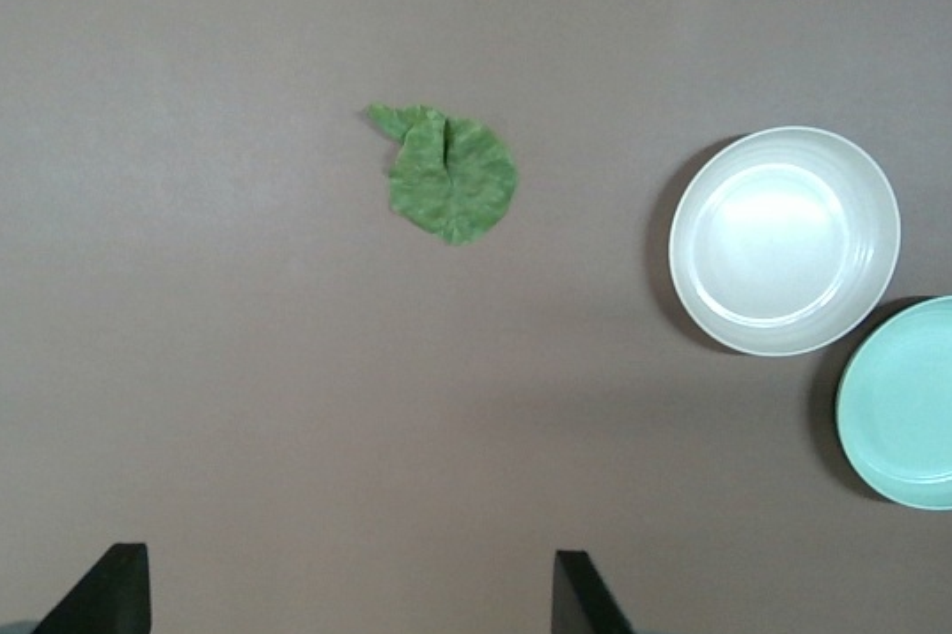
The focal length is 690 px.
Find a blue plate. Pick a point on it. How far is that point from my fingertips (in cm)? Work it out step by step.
Where the fingertips would meet: pixel (352, 584), depth ≈ 16.4 cm
Blue plate: pixel (896, 409), depth ≈ 62.7 cm
Ahead = object depth - fingertip depth = 62.7 - 16.4 = 46.3 cm
Right of the fingertips ≈ 47.2 cm
Down from the fingertips ≈ 1.6 cm
Straight-line distance = sqrt(ahead^2 + right^2 + down^2) = sqrt(46.3^2 + 47.2^2 + 1.6^2) = 66.1 cm
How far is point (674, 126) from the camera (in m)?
0.600
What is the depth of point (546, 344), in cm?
63.1
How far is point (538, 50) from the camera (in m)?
0.593
